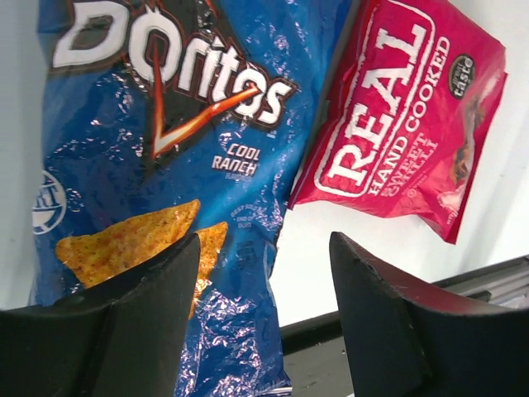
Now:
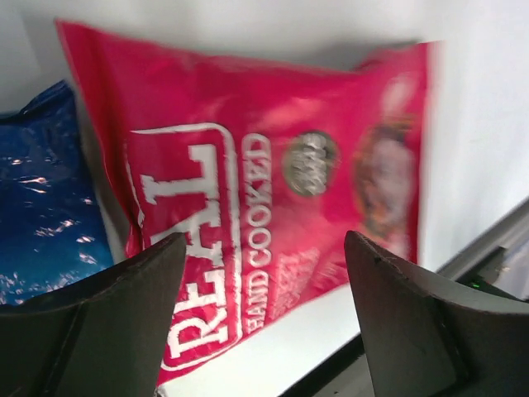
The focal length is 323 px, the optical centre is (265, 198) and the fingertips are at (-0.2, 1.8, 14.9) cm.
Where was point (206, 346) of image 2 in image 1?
[348, 180]
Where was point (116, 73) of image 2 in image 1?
out of view
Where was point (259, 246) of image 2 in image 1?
[416, 115]
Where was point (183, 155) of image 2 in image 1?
[409, 26]
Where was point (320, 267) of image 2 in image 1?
[426, 169]
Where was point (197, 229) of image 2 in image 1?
[394, 80]
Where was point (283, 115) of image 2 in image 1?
[461, 36]
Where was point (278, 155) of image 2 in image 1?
[450, 58]
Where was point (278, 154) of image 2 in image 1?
[450, 57]
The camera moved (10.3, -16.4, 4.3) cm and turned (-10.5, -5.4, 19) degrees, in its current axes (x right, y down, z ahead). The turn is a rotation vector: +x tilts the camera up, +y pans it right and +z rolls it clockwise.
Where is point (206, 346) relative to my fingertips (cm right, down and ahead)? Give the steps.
Same point in image 1: (348, 180)
Lens distortion: small
Corrected for the turn = (348, 180) rotated by (10.5, 5.4, -19) degrees = (363, 86)
Parallax in y = 86 - 346 = -260 px
Pixels from centre = 86 - 198 = -112 px
Depth = (focal length * move down - pixels from centre * move ahead) / parallax = (323 * (-16.4) - (-112) * 4.3) / (-260) = (-5297.2 - (-481.6)) / (-260) = -4815.6 / (-260) = 18.5 cm
Right of the camera = (x - centre x) * depth / focal length = (206 - 265) * 18.5 / 323 = -3.4 cm
Down from the camera = (y - centre y) * depth / focal length = (346 - 198) * 18.5 / 323 = 8.5 cm
Offset = (right, down, depth) - fingertips = (-3.4, 8.5, 18.5) - (-0.2, 1.8, 14.9) = (-3.2, 6.7, 3.6) cm
Between the fingers? no
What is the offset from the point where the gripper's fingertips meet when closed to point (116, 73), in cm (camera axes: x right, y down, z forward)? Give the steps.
Same point in image 1: out of view, so can't triangulate
Depth by eye ~ 13.3 cm
Right of the camera = (x - centre x) * depth / focal length = (116 - 265) * 13.3 / 323 = -6.1 cm
Down from the camera = (y - centre y) * depth / focal length = (73 - 198) * 13.3 / 323 = -5.1 cm
Offset = (right, down, depth) - fingertips = (-6.1, -5.1, 13.3) - (-0.2, 1.8, 14.9) = (-5.9, -6.9, -1.6) cm
Between the fingers? no
